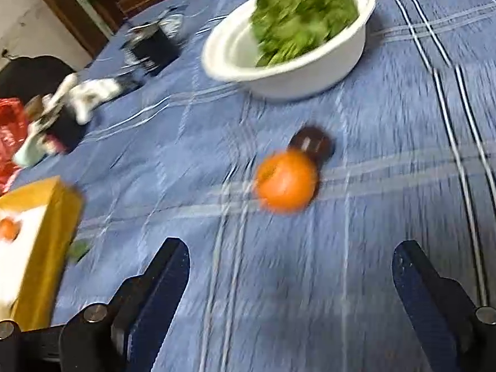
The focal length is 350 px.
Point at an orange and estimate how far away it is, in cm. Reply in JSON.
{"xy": [286, 179], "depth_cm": 19.9}
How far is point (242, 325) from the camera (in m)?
0.177
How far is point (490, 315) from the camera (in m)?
0.066
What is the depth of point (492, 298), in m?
0.131
